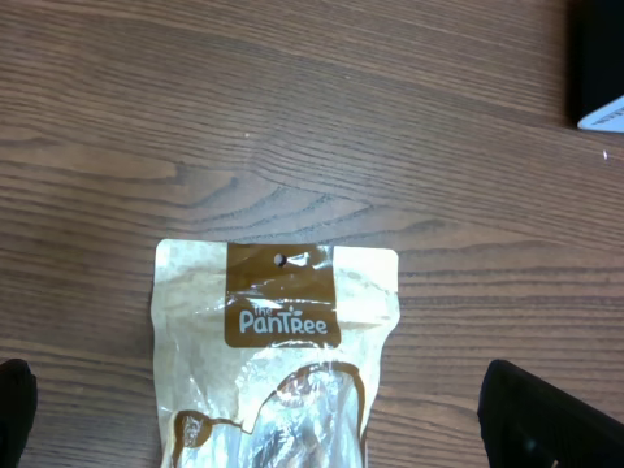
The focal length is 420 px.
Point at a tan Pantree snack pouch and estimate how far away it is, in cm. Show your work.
Position in the image: (277, 313)
Edges: (155, 354), (380, 354)
Size in the image = 380 - 155 = 225 px
Physical size ≈ 14.0 cm
Distance = focal length × physical size / size in the image = 420 × 14.0 / 225 = 26.1 cm
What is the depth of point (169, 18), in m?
0.270
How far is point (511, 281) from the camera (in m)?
0.299
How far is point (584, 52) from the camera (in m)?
0.305
